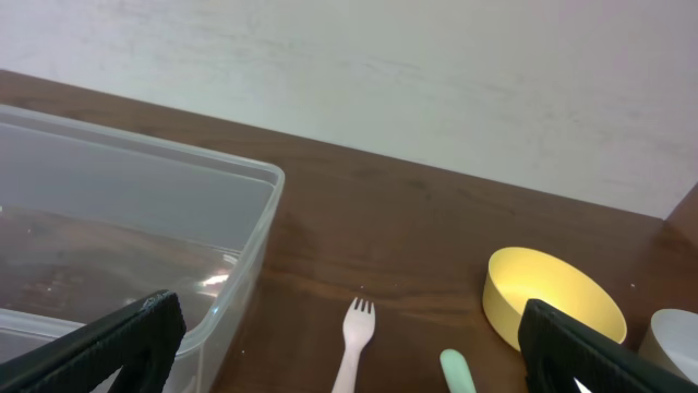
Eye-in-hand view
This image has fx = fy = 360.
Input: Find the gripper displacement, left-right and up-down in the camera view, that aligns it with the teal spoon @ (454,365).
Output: 0.085 m to the right, then 0.166 m down
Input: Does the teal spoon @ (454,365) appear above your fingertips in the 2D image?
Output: No
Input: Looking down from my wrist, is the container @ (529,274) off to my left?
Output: No
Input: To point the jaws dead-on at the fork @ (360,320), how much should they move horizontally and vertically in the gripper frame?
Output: 0.011 m to the right, then 0.148 m down
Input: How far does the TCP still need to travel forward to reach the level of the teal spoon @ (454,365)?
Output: 0.125 m
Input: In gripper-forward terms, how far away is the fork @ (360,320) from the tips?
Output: 0.155 m
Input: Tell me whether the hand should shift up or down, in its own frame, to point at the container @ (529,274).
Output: Down
